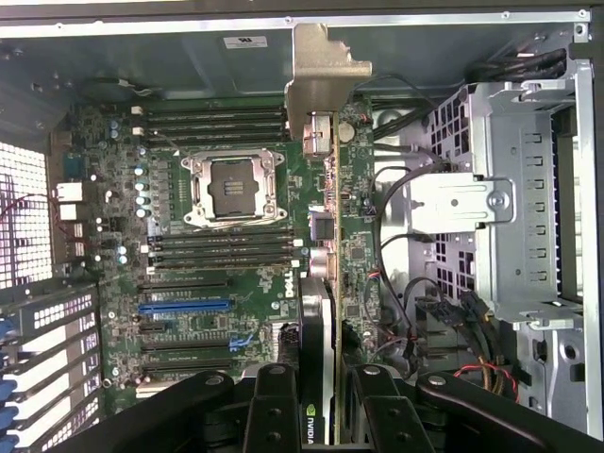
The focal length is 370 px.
Input: Depth of point column 65, row 391 from the viewer?
A: 314 millimeters
B: 583 millimeters
Output: A
Input: Who's farther from the camera here, point column 19, row 117 or point column 74, row 93?
A: point column 74, row 93
B: point column 19, row 117
Output: A
Input: Please verify whether the lens is less than 220 millimeters from point column 477, row 109.
A: No
B: Yes
Output: A
Input: Is it the case that point column 270, row 416 lies farther from the camera than point column 208, row 35?
A: Yes
B: No
Output: B
Input: What distance is point column 208, row 68 from the camera at?
A: 184 millimeters
B: 307 millimeters
Output: B
Input: Estimate how far point column 477, row 109 lies from point column 208, row 68 in the physical scene.
A: 487 millimeters
B: 224 millimeters
Output: B
Input: Could you work out the distance between point column 270, row 416 and point column 19, row 117?
A: 568 millimeters
B: 314 millimeters
C: 1027 millimeters
Output: B
